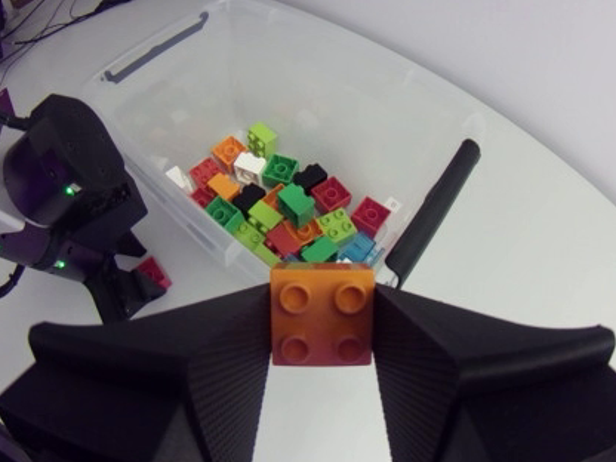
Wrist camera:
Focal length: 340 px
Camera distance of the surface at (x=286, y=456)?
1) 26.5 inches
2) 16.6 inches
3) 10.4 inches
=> 3) 10.4 inches
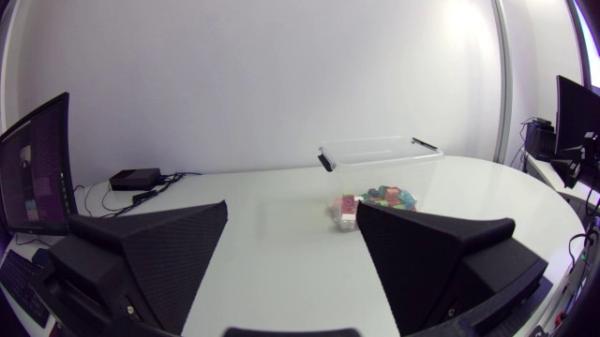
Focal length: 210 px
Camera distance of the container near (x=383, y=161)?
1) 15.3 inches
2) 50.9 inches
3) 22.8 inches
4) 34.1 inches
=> 1) 15.3 inches
